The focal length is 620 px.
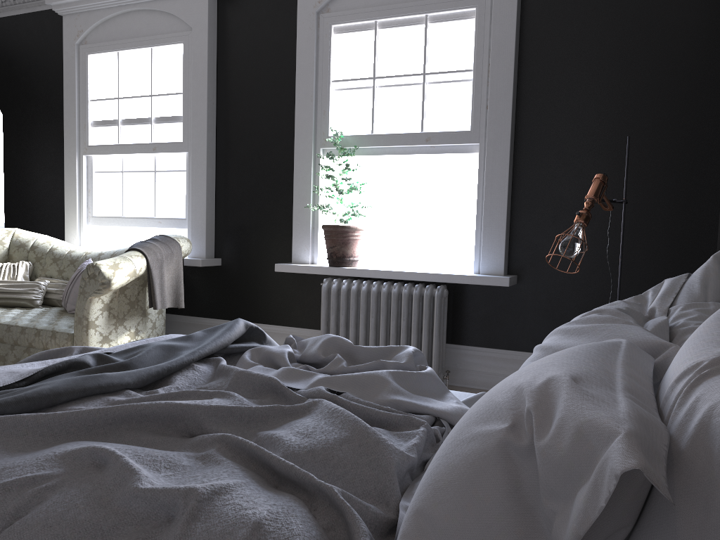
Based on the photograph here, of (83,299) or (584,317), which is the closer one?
(584,317)

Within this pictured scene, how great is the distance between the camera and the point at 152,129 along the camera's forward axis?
6054 millimetres

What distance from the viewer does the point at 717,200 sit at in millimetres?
4188

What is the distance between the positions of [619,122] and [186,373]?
359 cm

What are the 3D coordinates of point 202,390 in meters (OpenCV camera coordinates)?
(-0.48, 0.33, 1.91)

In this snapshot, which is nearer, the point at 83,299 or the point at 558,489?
the point at 558,489

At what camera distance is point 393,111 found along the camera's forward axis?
5019 mm

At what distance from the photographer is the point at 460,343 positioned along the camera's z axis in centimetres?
499

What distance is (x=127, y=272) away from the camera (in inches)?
173

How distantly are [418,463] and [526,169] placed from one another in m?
3.51

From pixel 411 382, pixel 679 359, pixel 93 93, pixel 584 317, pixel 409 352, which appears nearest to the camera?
pixel 679 359

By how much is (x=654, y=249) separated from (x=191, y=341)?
336 cm

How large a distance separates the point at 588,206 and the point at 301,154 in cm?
276

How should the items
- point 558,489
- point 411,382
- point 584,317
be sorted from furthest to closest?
point 411,382 > point 584,317 > point 558,489

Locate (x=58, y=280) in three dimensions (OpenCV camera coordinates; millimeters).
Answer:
(-2748, -21, 5687)

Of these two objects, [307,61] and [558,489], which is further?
[307,61]

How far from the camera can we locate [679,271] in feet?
14.1

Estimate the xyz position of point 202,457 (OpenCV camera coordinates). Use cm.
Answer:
(-37, 41, 147)

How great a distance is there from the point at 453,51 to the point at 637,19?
1.29m

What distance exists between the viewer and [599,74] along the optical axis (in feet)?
14.6

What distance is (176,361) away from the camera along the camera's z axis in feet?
7.19

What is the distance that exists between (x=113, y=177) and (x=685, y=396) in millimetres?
6317

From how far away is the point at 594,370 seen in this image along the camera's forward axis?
110cm
